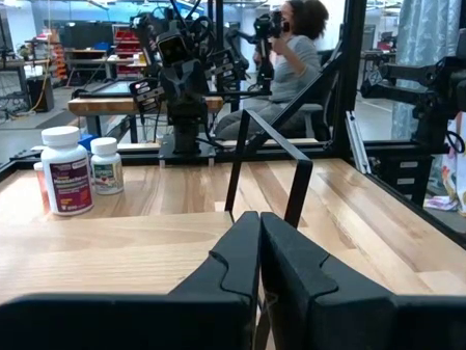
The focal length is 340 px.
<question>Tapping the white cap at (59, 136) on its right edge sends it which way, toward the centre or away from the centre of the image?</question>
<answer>Away from the centre</answer>
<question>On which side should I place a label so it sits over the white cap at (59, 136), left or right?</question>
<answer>Left</answer>
